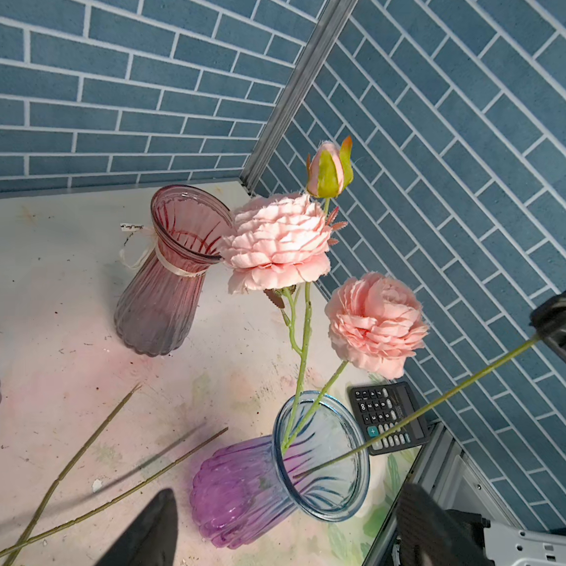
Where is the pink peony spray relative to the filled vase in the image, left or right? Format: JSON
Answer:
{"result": "right"}
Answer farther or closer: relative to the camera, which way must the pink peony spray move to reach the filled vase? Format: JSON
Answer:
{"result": "farther"}
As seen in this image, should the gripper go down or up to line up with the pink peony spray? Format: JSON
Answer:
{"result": "up"}
